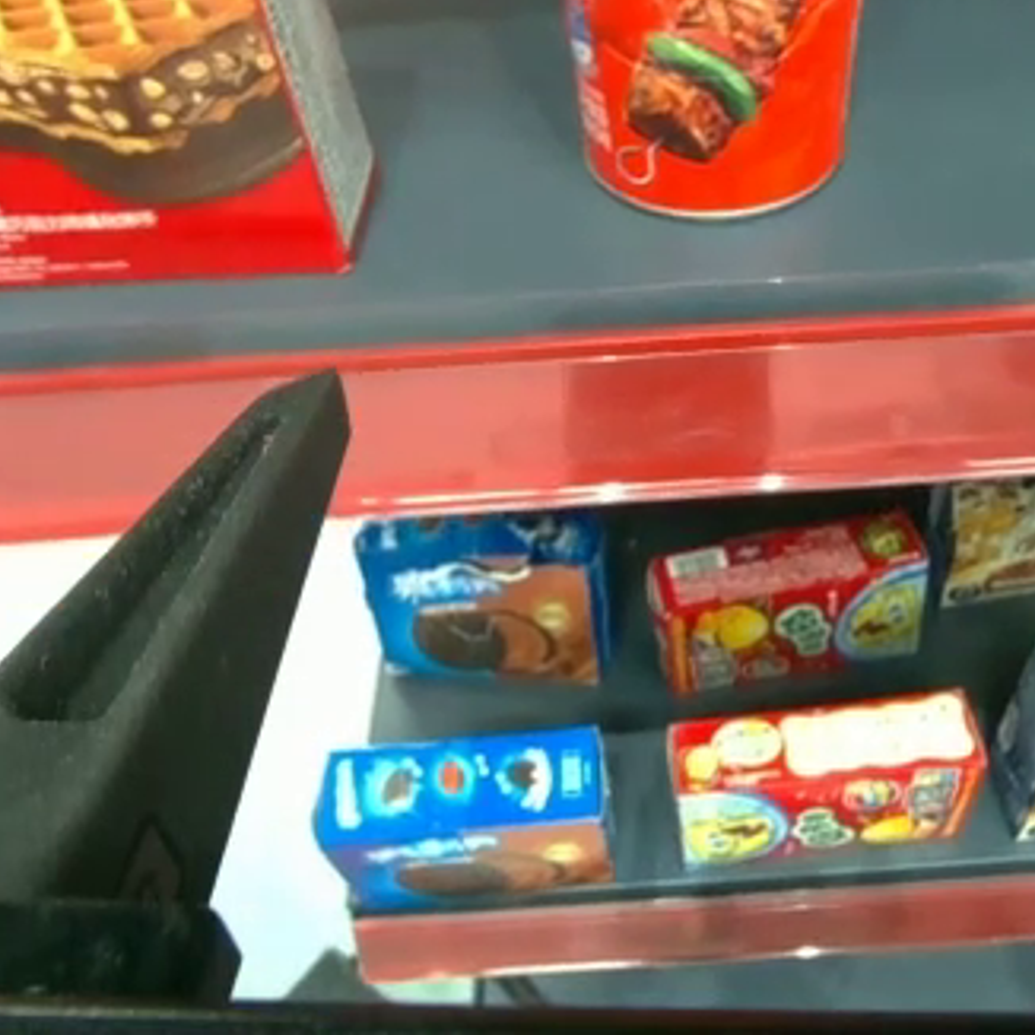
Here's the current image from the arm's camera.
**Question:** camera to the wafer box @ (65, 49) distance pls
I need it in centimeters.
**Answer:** 19.2 centimeters

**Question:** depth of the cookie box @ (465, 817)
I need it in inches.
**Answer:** 18.4 inches

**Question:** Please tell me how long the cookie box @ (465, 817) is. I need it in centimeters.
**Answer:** 13.1 centimeters

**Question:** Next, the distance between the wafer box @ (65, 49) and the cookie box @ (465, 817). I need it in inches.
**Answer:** 14.2 inches

